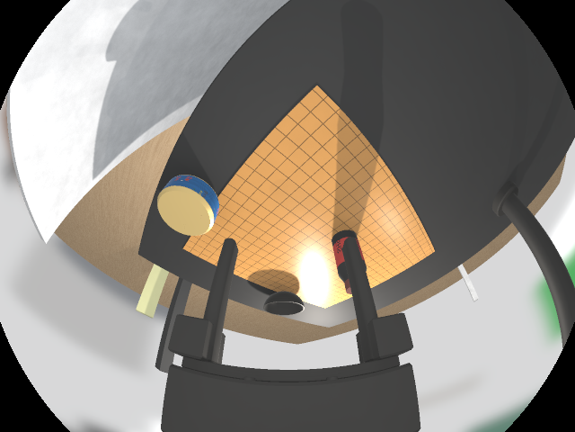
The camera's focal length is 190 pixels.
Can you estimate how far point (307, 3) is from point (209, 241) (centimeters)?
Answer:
35.5 centimeters
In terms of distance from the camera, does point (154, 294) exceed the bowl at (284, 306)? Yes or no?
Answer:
yes
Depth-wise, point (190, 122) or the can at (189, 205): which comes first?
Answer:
point (190, 122)
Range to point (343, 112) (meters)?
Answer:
0.174 meters
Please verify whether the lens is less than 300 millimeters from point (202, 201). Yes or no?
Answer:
yes
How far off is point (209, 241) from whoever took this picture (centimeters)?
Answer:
30.7 centimeters
